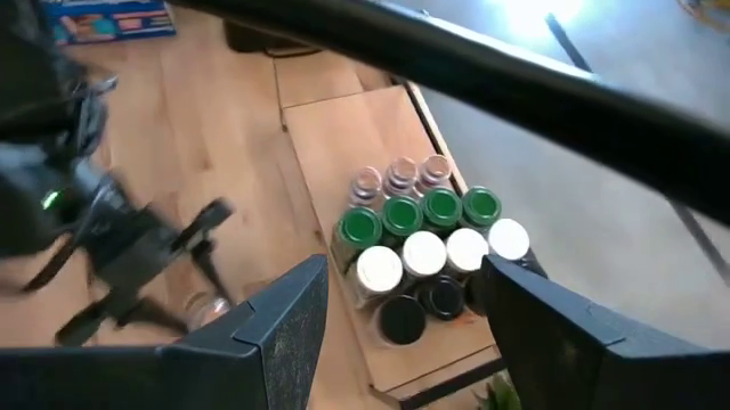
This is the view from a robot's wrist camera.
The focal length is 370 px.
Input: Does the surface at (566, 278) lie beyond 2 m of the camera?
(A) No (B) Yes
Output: A
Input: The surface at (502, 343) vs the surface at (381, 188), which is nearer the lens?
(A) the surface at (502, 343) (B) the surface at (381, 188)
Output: A
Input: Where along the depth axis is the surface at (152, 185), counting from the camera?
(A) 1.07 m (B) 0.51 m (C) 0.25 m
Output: B
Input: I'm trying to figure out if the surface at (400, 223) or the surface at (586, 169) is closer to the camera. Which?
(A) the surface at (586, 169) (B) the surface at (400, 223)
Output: B
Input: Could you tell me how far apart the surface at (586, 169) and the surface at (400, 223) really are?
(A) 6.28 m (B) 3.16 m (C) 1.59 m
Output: C
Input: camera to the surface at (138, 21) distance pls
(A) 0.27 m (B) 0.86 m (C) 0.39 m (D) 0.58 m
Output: D
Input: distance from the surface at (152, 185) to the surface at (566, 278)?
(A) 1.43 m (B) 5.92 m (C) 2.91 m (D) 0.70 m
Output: A
